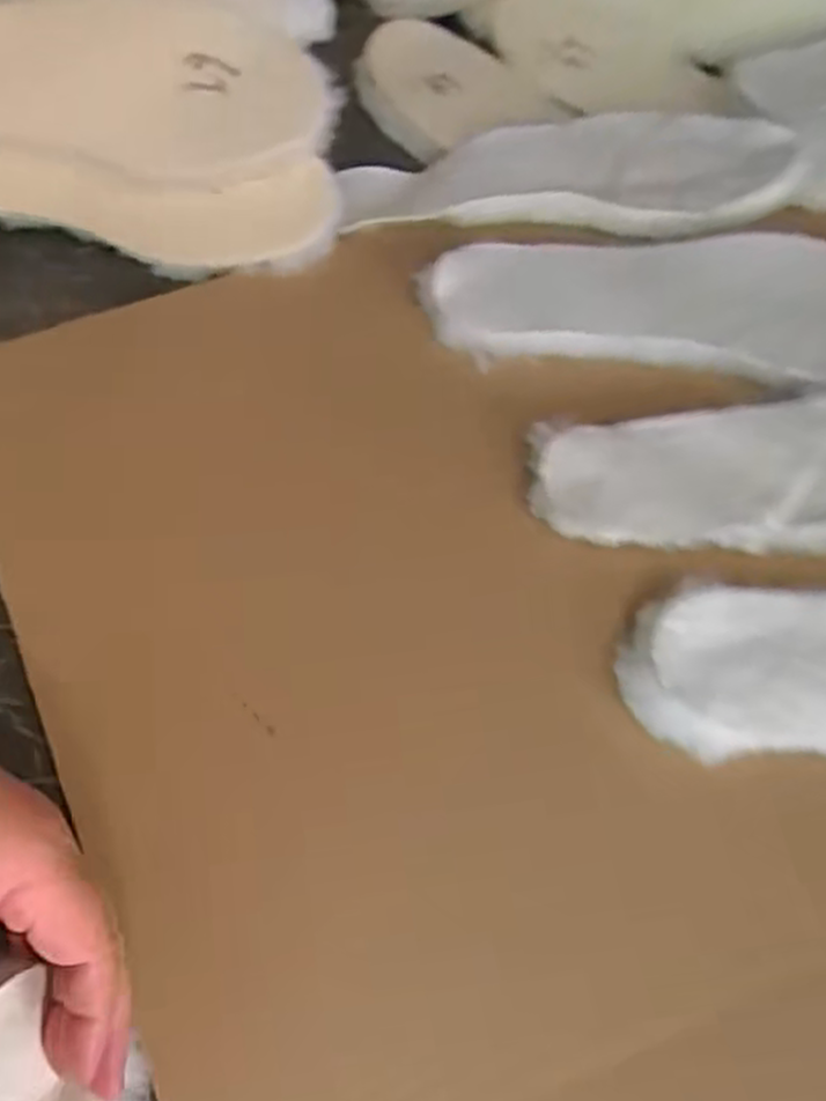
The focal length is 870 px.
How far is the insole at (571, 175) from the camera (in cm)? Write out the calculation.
Opposite edges: (337, 175), (802, 175)
Physical span: about 27.6 cm
Span in pixels = 802 - 337 = 465 px
Distance from the camera = focal length * physical span / span in pixels = 870 * 27.6 / 465 = 51.6 cm
